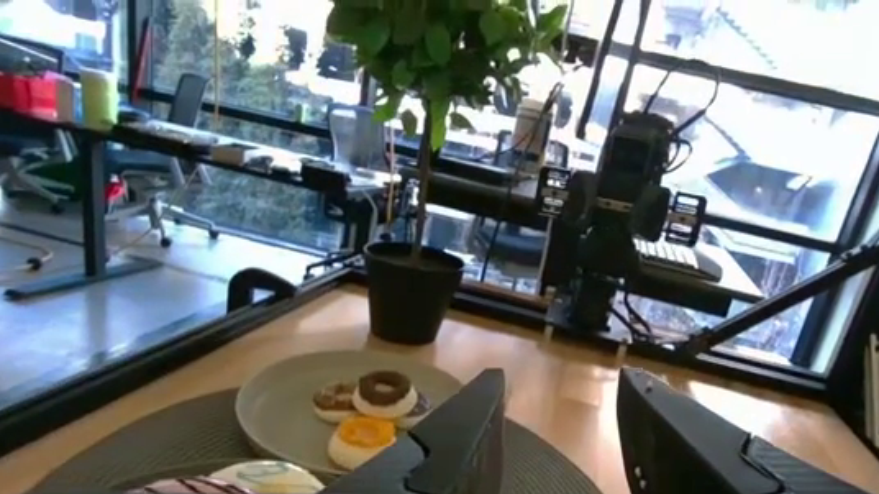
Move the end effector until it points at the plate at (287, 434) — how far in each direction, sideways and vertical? Adjust 0.186 m to the left and 0.178 m down.
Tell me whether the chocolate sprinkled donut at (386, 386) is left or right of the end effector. Easy: left.
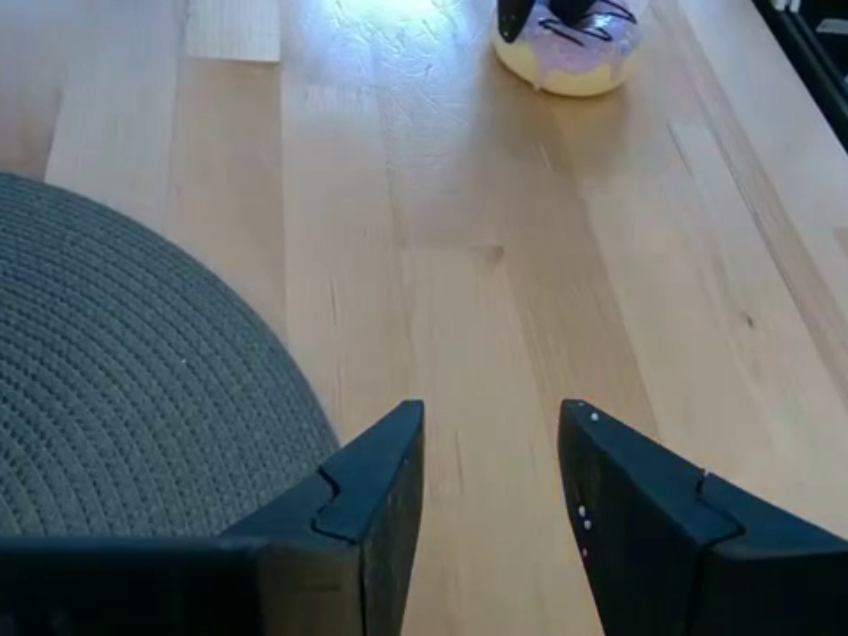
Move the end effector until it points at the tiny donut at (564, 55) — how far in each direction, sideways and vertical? Adjust 0.051 m to the right and 0.086 m up.
